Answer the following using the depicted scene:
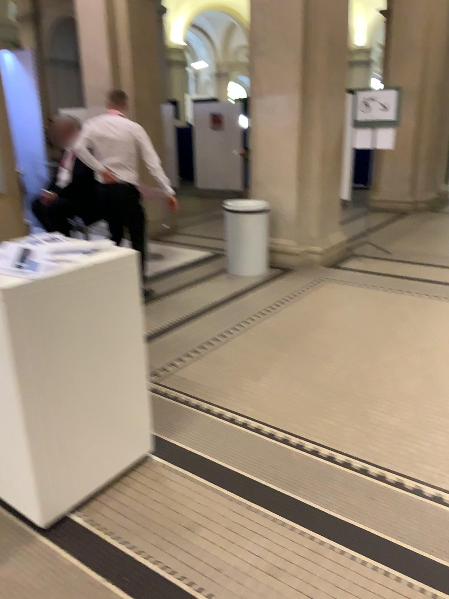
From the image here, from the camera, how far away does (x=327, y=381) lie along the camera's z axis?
3004 mm

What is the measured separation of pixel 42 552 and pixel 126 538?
0.30 meters

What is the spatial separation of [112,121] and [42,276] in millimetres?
2800

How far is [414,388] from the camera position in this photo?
2906mm

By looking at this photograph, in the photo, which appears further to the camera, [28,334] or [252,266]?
[252,266]

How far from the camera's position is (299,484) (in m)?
2.15

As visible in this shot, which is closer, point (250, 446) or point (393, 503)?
point (393, 503)

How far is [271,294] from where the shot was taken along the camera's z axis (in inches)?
178

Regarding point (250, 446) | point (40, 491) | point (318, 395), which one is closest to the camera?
point (40, 491)

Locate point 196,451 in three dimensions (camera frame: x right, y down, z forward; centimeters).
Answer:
(-14, 73, 238)

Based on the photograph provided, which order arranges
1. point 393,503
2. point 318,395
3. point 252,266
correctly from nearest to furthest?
point 393,503, point 318,395, point 252,266

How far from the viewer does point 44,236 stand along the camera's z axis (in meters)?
2.11

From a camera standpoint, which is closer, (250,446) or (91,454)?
(91,454)

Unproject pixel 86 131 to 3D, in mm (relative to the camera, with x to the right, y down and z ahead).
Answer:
(-1139, -1366, 4098)

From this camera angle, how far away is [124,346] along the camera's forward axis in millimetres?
2105

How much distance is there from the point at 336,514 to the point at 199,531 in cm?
55

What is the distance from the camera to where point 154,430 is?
101 inches

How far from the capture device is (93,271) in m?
1.88

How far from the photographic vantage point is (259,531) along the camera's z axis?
1907 millimetres

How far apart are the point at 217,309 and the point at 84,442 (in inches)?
90.9

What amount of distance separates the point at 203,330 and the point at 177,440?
1.40 m

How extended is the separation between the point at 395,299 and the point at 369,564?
296 centimetres

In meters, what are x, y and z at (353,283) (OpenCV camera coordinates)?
(1.24, -0.14, 4.87)
